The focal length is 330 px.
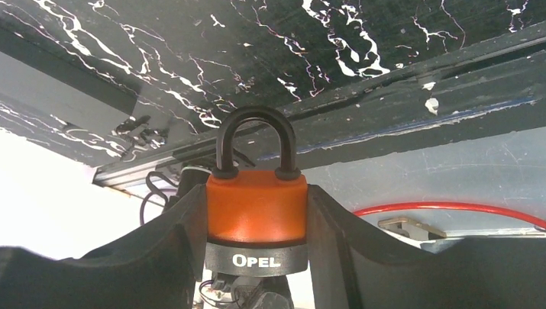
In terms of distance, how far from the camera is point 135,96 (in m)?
0.407

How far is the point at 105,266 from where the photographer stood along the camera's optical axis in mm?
52

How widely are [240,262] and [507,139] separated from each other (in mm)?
383

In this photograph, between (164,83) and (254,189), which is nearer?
(254,189)

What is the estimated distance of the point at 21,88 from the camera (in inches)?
14.66

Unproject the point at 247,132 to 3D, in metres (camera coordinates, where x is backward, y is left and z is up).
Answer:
(-0.469, 0.037, 0.032)

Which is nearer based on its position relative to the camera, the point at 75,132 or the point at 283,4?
the point at 283,4

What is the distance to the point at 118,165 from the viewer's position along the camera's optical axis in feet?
2.079

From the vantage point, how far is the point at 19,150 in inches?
23.70

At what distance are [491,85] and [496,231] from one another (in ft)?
1.605

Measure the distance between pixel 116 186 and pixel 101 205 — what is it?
0.170ft

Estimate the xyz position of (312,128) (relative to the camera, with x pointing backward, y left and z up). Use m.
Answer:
(-0.426, -0.050, 0.033)

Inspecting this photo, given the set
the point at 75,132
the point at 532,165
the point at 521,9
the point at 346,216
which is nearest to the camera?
the point at 346,216

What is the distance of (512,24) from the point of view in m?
0.253

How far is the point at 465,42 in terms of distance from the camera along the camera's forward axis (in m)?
0.273

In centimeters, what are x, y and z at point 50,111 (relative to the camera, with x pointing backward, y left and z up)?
(-41.8, 29.1, 5.6)

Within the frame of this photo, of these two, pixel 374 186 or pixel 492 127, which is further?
pixel 374 186

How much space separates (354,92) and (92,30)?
27.0 cm

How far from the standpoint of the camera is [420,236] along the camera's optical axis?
0.749 meters

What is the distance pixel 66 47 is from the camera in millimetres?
338

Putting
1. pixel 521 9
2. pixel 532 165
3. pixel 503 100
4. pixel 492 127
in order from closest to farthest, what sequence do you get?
pixel 521 9
pixel 503 100
pixel 492 127
pixel 532 165

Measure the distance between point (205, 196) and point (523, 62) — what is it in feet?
0.999

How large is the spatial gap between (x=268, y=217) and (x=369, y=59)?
0.221m
